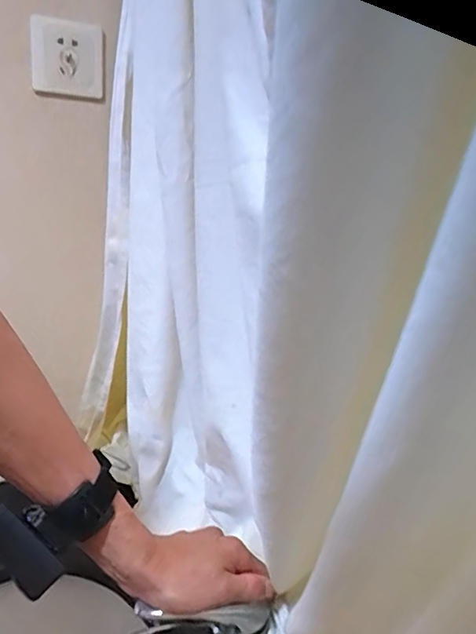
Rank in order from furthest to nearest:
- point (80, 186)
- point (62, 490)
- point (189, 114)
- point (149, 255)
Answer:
point (80, 186) → point (149, 255) → point (189, 114) → point (62, 490)

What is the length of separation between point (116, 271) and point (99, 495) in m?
0.272

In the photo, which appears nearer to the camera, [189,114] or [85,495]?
[85,495]

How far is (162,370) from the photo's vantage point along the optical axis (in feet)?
1.738

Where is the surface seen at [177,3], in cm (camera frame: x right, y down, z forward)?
(-5.3, -27.1, 41.4)

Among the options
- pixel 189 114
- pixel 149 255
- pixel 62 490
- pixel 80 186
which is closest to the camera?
pixel 62 490

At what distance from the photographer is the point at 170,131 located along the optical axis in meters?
0.447

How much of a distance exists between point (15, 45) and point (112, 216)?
248mm

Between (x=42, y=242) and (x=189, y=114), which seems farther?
(x=42, y=242)

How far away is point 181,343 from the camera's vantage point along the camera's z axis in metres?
0.504

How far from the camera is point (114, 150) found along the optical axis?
52.3 centimetres

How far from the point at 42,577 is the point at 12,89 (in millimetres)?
538

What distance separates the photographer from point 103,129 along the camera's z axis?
62.6 centimetres

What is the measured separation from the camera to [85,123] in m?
0.615

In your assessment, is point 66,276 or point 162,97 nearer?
point 162,97

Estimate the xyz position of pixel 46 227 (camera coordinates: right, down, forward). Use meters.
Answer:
(-0.250, -0.117, 0.627)

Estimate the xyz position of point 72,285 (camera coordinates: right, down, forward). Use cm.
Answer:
(-21.9, -4.2, 63.6)

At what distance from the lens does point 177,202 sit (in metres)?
0.457

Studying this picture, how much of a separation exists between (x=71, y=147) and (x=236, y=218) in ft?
1.314

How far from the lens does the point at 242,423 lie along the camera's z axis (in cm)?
41.7

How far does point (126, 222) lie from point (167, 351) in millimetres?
152

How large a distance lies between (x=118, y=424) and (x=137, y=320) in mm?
211

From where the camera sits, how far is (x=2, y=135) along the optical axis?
0.596m
